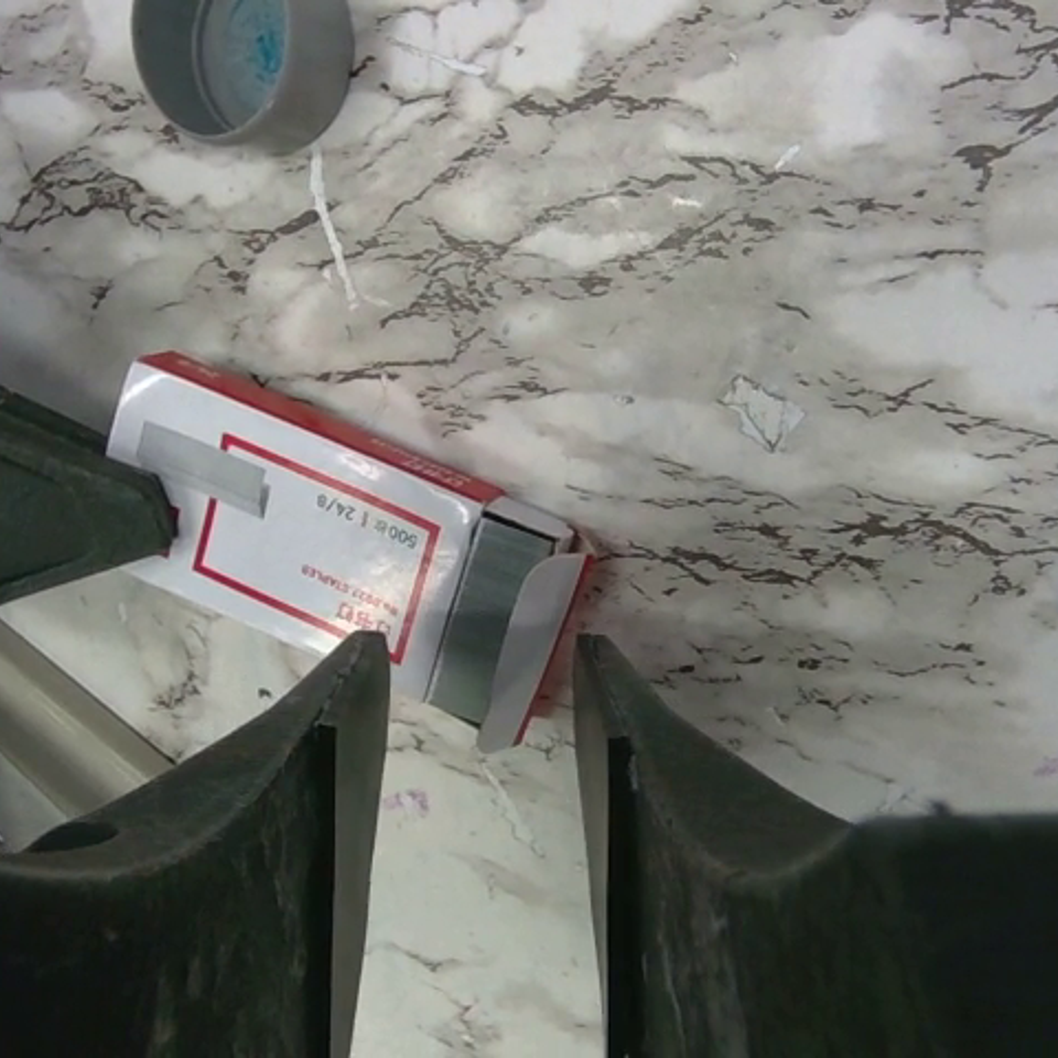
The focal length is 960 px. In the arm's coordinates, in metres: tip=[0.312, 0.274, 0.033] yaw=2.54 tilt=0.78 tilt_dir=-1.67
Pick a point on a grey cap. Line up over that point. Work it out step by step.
Grey cap: pixel (243, 60)
Where the gripper would land: (504, 643)
Error right in the image ≈ -0.050 m
Error up in the image ≈ 0.093 m
Image right, in the arm's axes = (cos(yaw), sin(yaw)) = (cos(2.54), sin(2.54)) = (-0.824, 0.566)
Image up, in the arm's axes = (-sin(yaw), cos(yaw)) = (-0.566, -0.824)
Move = error right × image right + error up × image up = -0.050 × (-0.824, 0.566) + 0.093 × (-0.566, -0.824) = (-0.011, -0.105) m
Target = tip + move = (0.312, 0.274) + (-0.011, -0.105) = (0.301, 0.169) m
Distance to move = √((-0.011)² + (-0.105)²) = 0.106 m
Lined up to begin with (within 0.02 m)? 0.106 ≥ 0.02, so no
